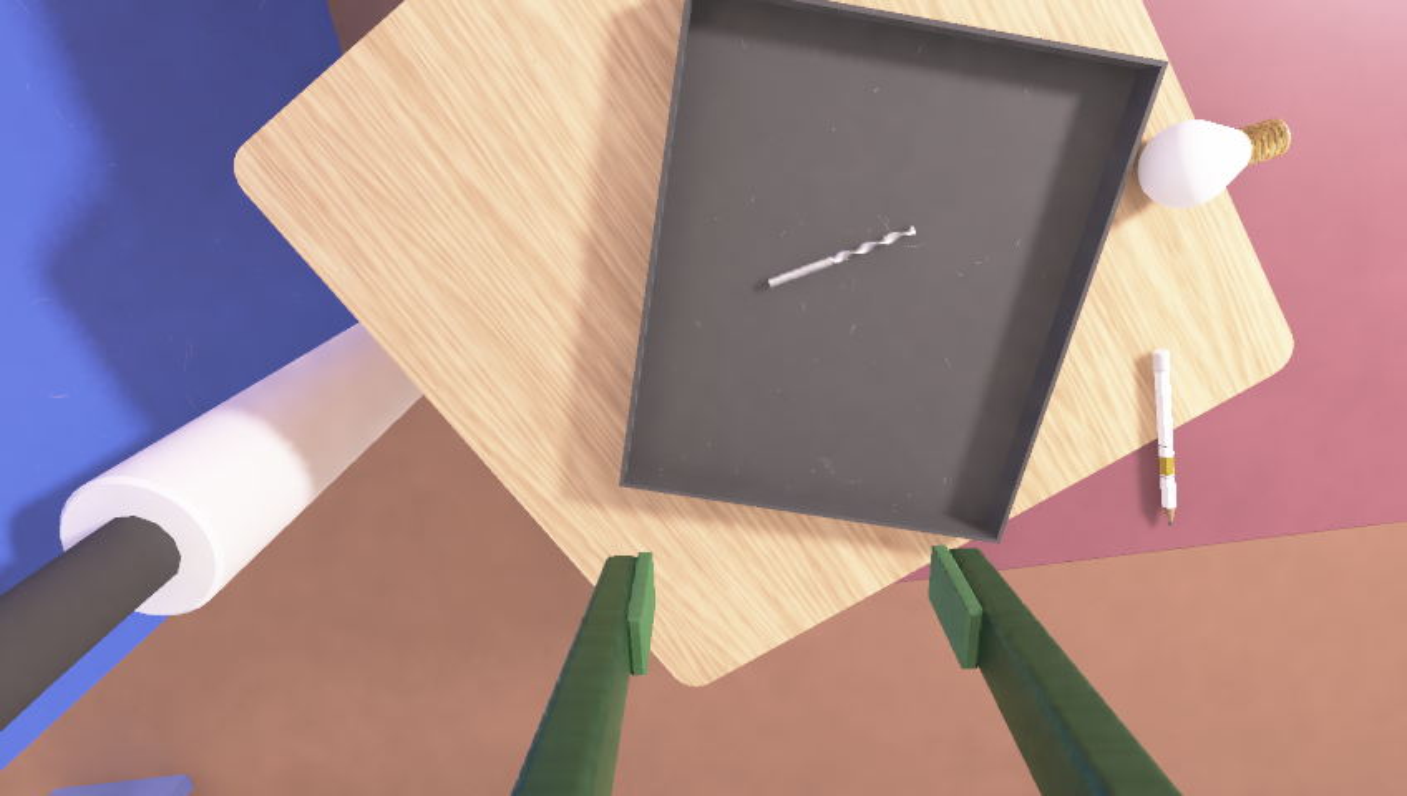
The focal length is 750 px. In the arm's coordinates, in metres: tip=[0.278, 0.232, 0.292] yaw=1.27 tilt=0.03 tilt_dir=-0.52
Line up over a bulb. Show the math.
Bulb: pixel (1205, 158)
Going straight down, the gripper lands at: (741, 255)
Error right in the image ≈ 0.194 m
Error up in the image ≈ 0.040 m
Image right, in the arm's axes = (cos(yaw), sin(yaw)) = (cos(1.27), sin(1.27)) = (0.296, 0.955)
Image up, in the arm's axes = (-sin(yaw), cos(yaw)) = (-0.955, 0.296)
Move = error right × image right + error up × image up = 0.194 × (0.296, 0.955) + 0.040 × (-0.955, 0.296) = (0.019, 0.197) m
New position = tip + move = (0.278, 0.232) + (0.019, 0.197) = (0.297, 0.429) m
Length of the move = √(0.019² + 0.197²) = 0.198 m
Already lined up (within 0.02 m)? 0.198 ≥ 0.02, so no
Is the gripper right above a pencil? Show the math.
Pencil: pixel (1165, 431)
Going straight down, the gripper lands at: (741, 255)
Error right in the image ≈ 0.219 m
Error up in the image ≈ -0.099 m
Image right, in the arm's axes = (cos(yaw), sin(yaw)) = (cos(1.27), sin(1.27)) = (0.296, 0.955)
Image up, in the arm's axes = (-sin(yaw), cos(yaw)) = (-0.955, 0.296)
Move = error right × image right + error up × image up = 0.219 × (0.296, 0.955) + (-0.099) × (-0.955, 0.296) = (0.159, 0.180) m
New position = tip + move = (0.278, 0.232) + (0.159, 0.180) = (0.437, 0.412) m
Length of the move = √(0.159² + 0.180²) = 0.240 m
Lined up (within 0.02 m)? 0.240 ≥ 0.02, so no
